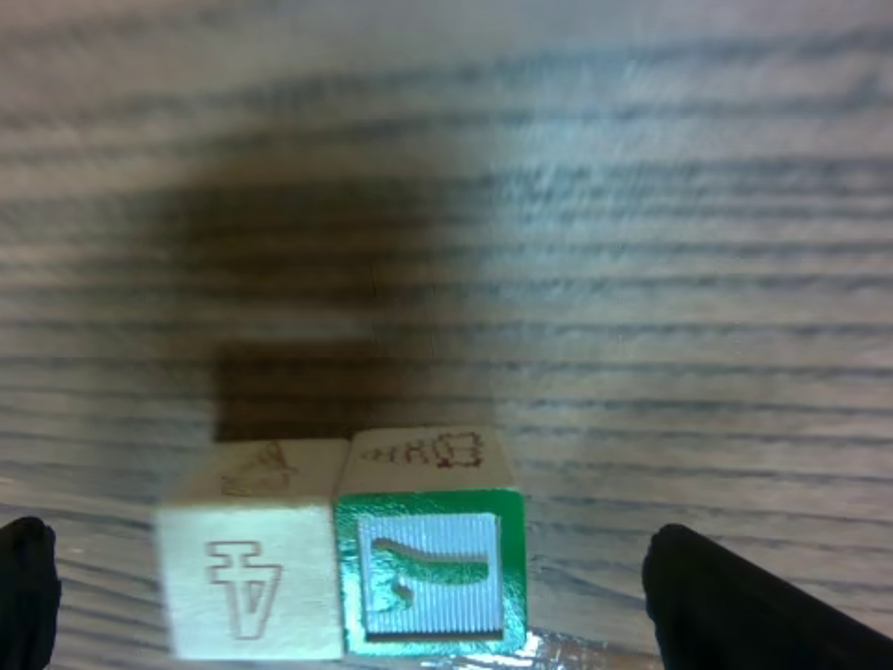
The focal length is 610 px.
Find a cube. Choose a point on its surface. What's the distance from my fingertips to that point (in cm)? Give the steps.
Where the fingertips would meet: pixel (363, 554), depth ≈ 9.5 cm
Cube: pixel (244, 522), depth ≈ 10.0 cm
Forward = object depth - fingertip depth = 10.0 - 9.5 = 0.5 cm
Right of the fingertips ≈ -2.0 cm
Down from the fingertips ≈ -0.3 cm
Distance = sqrt(forward^2 + right^2 + down^2) = sqrt(0.5^2 + (-2.0)^2 + (-0.3)^2) = 2.1 cm
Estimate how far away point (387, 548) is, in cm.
9.8
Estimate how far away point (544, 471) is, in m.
0.125
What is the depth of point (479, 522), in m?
0.096
